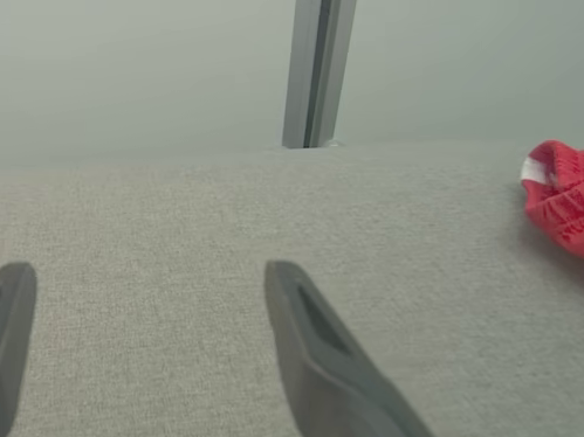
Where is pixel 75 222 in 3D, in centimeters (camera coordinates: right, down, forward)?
(-12.2, 0.2, 31.3)

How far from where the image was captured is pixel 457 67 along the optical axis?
2.533ft

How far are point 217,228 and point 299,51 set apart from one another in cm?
43.8

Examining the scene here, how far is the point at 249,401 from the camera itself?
8.38 inches

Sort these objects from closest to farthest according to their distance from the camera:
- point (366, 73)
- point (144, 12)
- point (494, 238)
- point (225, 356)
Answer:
1. point (225, 356)
2. point (494, 238)
3. point (144, 12)
4. point (366, 73)

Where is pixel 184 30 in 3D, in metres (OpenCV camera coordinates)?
(-0.120, -0.212, 0.646)

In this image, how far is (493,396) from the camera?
230 mm

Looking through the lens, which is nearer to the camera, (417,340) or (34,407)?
(34,407)

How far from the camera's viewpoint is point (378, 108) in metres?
0.78

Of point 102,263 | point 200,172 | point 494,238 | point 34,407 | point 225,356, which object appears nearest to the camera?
point 34,407

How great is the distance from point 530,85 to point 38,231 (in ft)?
2.28

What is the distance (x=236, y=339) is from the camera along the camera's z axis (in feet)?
0.79

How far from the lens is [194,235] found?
30.9cm

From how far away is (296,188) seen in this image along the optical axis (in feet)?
1.23

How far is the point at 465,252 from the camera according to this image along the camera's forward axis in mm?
314

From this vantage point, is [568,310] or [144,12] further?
[144,12]

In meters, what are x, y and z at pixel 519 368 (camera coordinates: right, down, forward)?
(0.087, 0.059, 0.245)

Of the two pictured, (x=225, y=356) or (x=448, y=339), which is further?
(x=448, y=339)

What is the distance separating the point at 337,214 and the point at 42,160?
0.47 metres

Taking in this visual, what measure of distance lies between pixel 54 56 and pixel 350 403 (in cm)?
63.7

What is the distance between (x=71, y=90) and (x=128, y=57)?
76 mm

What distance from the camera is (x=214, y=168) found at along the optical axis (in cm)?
40.2

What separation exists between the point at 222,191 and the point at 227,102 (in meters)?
0.36
